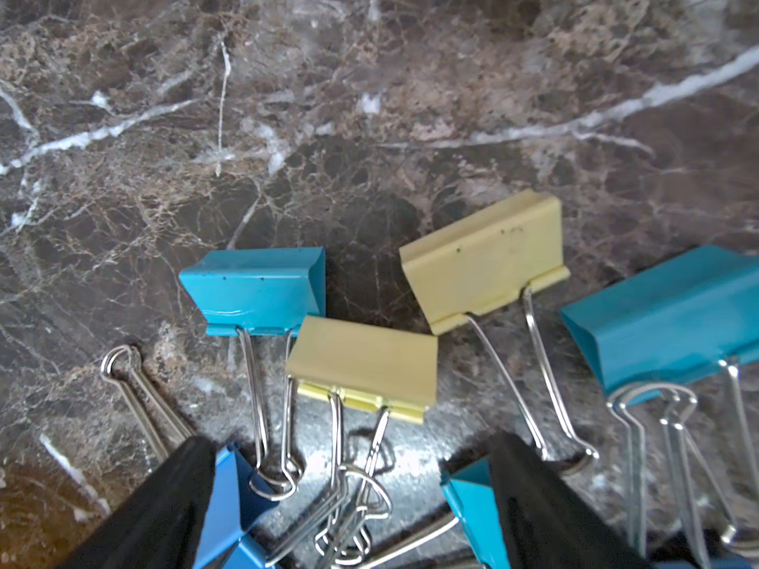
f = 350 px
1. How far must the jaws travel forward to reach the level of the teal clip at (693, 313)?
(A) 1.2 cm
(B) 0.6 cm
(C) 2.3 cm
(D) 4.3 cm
C
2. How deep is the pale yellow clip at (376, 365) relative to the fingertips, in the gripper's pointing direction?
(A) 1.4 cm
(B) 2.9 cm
B
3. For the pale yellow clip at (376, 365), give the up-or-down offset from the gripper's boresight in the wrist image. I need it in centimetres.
0.4 cm up
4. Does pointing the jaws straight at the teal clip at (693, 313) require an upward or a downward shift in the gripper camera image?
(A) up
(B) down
A
